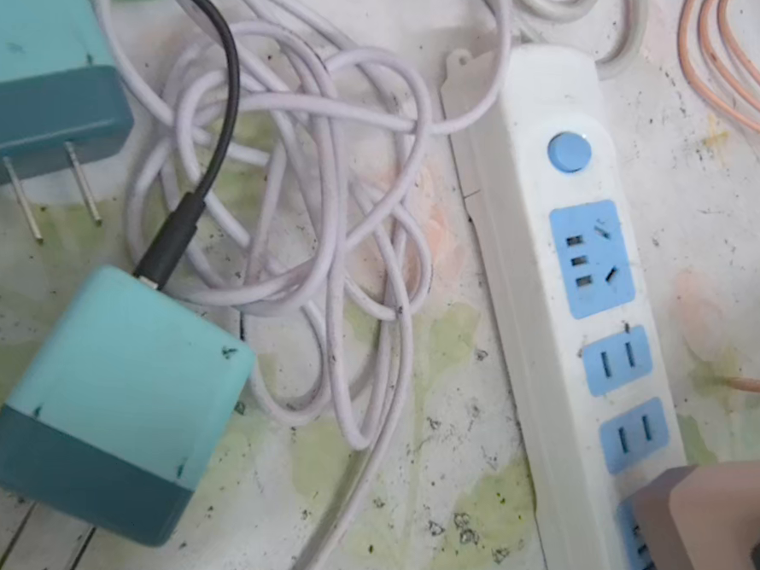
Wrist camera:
<question>If you ran np.fliplr on the photo, which side would the white power strip appear on, left or right?</question>
<answer>left</answer>
<question>To hide the teal charger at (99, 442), which half of the photo should you cover, the left or right?</question>
<answer>left</answer>
<question>After rotating the picture half a turn, is the teal charger on the right or left of the white power strip?</question>
<answer>right</answer>
<question>Is the sign of range_to(the white power strip) minus range_to(the teal charger) positive or negative?</question>
<answer>positive</answer>
